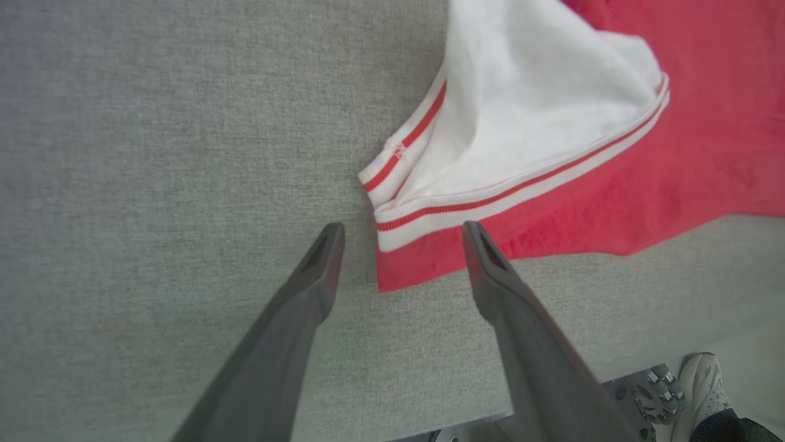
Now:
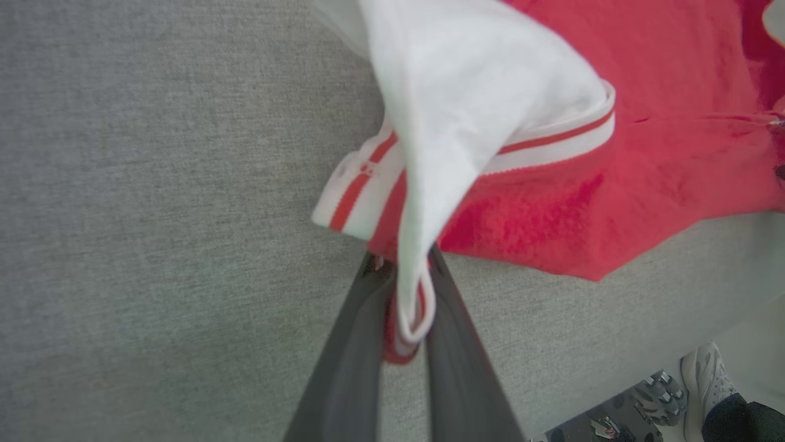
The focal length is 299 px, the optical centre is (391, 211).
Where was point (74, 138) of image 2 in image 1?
[220, 46]
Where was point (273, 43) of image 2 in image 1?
out of view
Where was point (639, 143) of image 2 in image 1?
[705, 132]
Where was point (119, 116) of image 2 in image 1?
[262, 32]
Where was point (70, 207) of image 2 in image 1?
[211, 110]
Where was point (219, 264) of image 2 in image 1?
[332, 182]
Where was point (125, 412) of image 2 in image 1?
[234, 302]
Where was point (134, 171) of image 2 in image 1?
[270, 85]
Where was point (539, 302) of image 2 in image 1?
[593, 265]
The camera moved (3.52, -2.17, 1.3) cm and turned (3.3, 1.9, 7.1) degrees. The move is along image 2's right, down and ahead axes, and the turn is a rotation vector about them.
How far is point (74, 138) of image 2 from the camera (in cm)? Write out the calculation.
In image 1: (220, 46)
Lens distortion: too large to triangulate
Estimated depth ≈ 9.8 cm
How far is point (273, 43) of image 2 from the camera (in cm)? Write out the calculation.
In image 1: out of view, so can't triangulate
Estimated depth ≈ 11.7 cm
